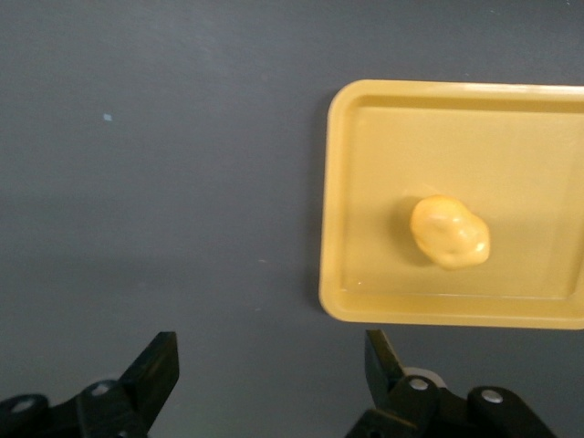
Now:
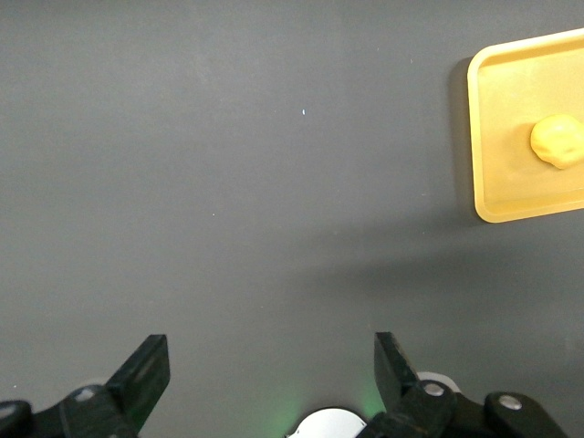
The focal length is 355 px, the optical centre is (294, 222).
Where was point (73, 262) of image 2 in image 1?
out of view
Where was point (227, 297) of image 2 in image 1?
out of view
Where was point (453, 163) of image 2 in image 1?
[307, 229]
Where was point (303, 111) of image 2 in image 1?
[105, 116]
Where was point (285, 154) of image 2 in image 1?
[77, 169]
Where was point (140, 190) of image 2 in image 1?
out of view
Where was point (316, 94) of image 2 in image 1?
[125, 95]
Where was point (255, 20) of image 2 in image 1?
out of view
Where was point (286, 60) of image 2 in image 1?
[85, 38]
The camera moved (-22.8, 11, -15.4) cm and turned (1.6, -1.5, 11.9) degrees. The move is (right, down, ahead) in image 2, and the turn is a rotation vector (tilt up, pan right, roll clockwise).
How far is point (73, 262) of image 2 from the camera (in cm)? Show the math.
Same point in image 1: out of view, so can't triangulate
Depth ≈ 60.0 cm
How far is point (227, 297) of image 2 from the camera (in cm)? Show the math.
Same point in image 1: out of view, so can't triangulate
Depth ≈ 61.7 cm
